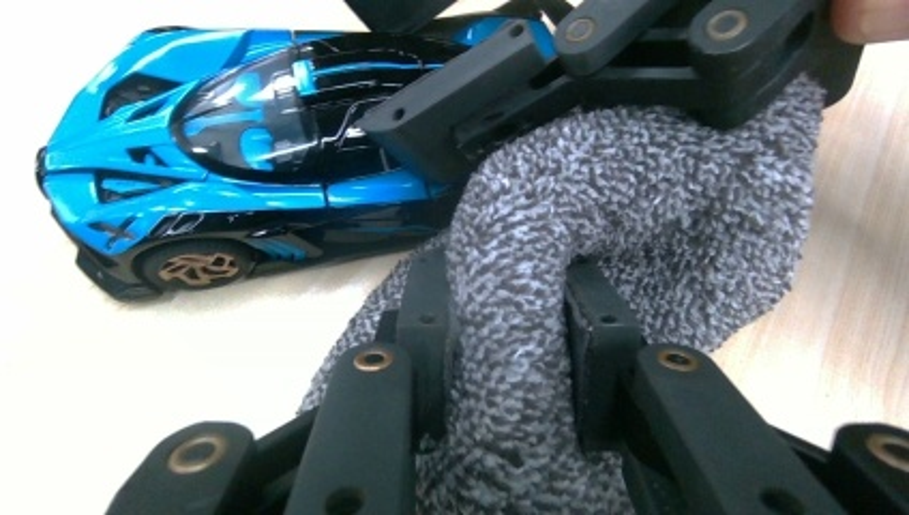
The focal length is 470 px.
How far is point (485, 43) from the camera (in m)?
0.086
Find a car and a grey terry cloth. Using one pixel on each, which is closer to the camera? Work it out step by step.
Car: at (215, 177), depth ≈ 10.5 cm
Grey terry cloth: at (642, 189), depth ≈ 7.5 cm
Comparison: 7.5 < 10.5
Closer to the camera: grey terry cloth
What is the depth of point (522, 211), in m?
0.073
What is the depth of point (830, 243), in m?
0.166
